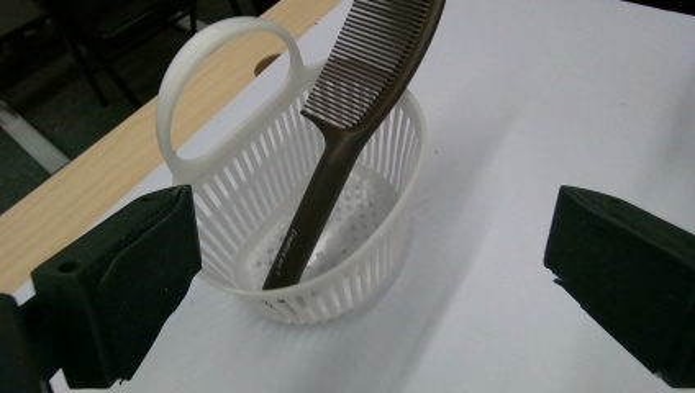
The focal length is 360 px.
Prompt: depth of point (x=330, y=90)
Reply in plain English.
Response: Point (x=330, y=90) sits about 19.7 centimeters away.

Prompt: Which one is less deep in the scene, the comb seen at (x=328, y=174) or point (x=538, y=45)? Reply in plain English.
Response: The nearer one is the comb seen at (x=328, y=174).

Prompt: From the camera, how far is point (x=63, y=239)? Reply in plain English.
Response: Point (x=63, y=239) sits about 28.4 centimeters away.

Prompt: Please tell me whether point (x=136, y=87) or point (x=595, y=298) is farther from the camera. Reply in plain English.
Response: point (x=136, y=87)

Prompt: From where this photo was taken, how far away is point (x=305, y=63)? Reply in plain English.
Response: About 35.4 centimeters.

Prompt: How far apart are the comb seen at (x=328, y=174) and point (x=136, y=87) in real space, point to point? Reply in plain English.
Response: About 142.3 centimeters apart.

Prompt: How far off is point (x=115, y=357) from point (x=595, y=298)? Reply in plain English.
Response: approx 9.7 centimeters

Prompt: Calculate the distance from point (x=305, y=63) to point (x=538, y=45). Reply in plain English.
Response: They're about 23.2 centimeters apart.

